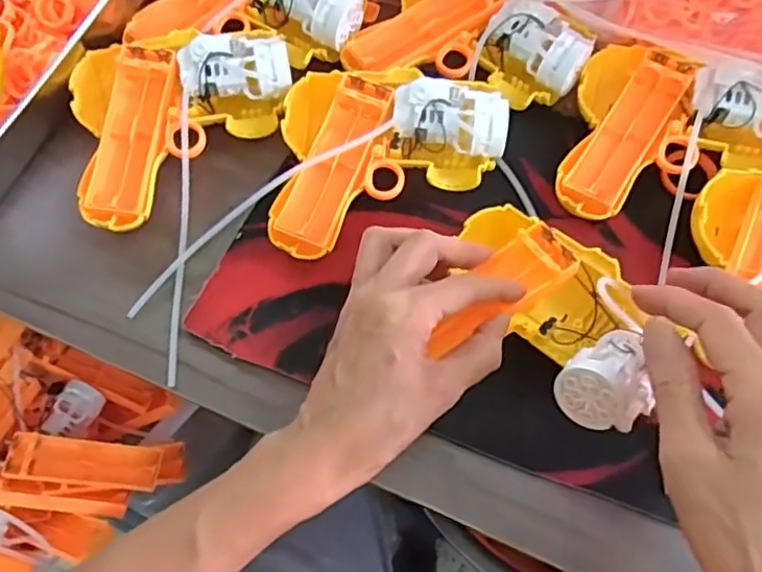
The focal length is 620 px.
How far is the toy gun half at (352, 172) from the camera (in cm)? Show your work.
Edge pixels: (299, 159), (495, 159)
Real span ≈ 11.8 cm
Apparent span = 495 - 299 = 196 px
Depth = focal length × real span / apparent span = 620 × 11.8 / 196 = 37.3 cm
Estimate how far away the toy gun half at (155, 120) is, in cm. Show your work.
Edge pixels: (77, 189), (285, 44)
Real span ≈ 15.6 cm
Apparent span = √((285 - 77)² + (189 - 44)²) = 254 px
Depth = focal length × real span / apparent span = 620 × 15.6 / 254 = 38.1 cm
